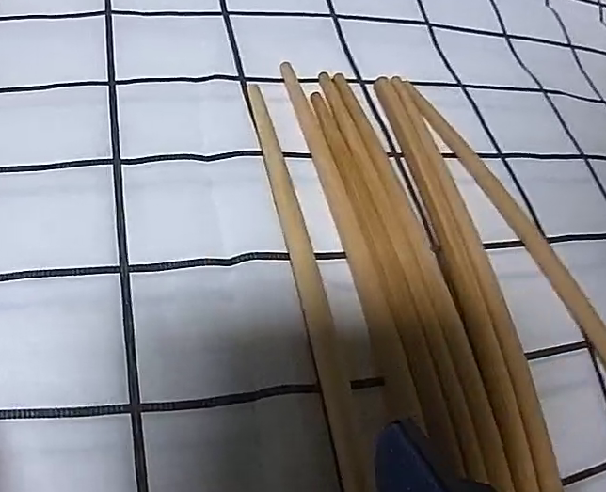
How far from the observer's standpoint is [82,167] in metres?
0.164

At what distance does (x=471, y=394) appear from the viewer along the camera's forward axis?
0.147 m

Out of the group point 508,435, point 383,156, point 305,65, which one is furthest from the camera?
point 305,65

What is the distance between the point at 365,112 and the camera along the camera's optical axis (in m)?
0.207

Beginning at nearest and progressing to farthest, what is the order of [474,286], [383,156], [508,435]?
[508,435] < [474,286] < [383,156]

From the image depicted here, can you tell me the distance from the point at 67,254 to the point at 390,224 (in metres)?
0.094

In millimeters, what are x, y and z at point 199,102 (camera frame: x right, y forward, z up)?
(-34, 191, 49)

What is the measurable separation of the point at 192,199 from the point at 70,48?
0.084 meters

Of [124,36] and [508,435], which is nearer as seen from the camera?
[508,435]

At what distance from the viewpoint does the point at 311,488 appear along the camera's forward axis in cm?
12.5

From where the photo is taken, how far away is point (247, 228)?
16.4 centimetres

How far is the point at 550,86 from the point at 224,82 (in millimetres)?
159

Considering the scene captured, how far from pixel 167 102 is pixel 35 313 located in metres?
0.088

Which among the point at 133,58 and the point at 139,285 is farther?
the point at 133,58

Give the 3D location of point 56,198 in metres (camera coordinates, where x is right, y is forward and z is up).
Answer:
(-0.070, 0.155, 0.014)

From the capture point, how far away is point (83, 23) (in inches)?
7.85

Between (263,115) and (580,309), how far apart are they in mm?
126

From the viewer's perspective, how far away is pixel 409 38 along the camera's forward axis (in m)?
0.242

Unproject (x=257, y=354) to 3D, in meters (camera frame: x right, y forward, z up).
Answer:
(-0.011, 0.142, -0.027)

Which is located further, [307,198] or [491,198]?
[491,198]

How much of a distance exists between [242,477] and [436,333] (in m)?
0.065

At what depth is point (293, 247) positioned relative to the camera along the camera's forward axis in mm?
162

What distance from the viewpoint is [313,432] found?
133 mm
